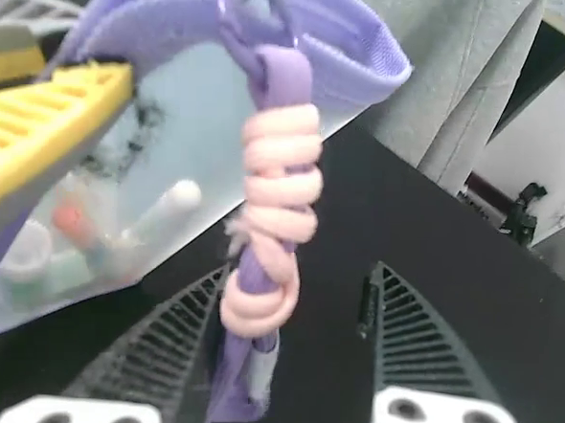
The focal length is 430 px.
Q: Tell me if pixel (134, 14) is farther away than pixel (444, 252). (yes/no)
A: No.
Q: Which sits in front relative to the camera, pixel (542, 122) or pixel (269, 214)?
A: Pixel (269, 214).
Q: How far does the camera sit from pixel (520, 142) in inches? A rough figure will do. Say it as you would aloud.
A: Sixty-nine inches.
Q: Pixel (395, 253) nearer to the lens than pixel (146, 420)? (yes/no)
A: No.
